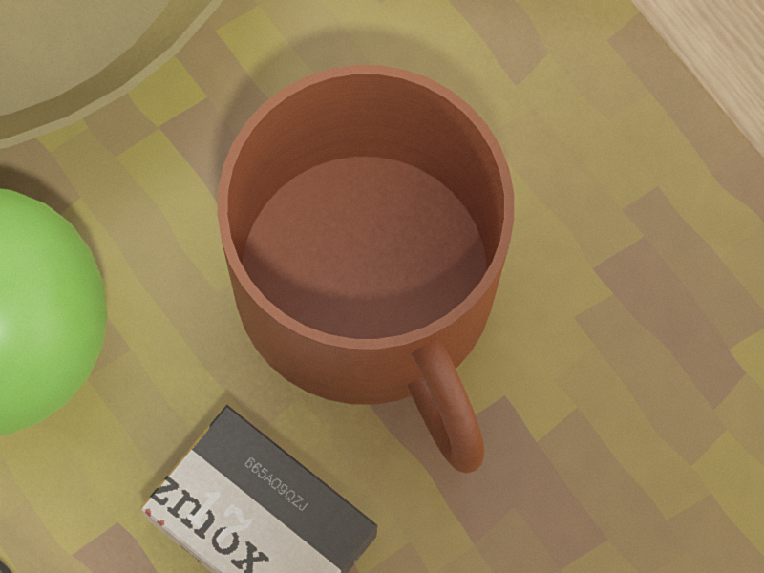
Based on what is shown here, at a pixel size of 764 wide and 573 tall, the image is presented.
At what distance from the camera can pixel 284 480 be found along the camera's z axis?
62.1 cm

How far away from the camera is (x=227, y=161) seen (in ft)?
1.941

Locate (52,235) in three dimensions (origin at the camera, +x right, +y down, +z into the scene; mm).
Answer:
(-101, -16, 608)

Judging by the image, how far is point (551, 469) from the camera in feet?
2.143

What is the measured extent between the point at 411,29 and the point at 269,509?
0.594 ft

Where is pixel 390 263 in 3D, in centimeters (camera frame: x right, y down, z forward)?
(0.3, -0.8, 66.6)

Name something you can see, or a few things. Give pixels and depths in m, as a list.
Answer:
- box (255, 507): 0.619 m

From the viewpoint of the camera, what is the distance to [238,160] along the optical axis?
59.5cm

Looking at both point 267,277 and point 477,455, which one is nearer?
point 477,455

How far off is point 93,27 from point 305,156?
0.302 ft

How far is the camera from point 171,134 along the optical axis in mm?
681

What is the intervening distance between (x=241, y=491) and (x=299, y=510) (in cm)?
1.9

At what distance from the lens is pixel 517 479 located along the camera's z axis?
652 millimetres

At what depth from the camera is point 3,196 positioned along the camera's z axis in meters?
0.613

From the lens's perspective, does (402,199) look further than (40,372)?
Yes

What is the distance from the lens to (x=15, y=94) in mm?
679

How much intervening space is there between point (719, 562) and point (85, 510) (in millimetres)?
208
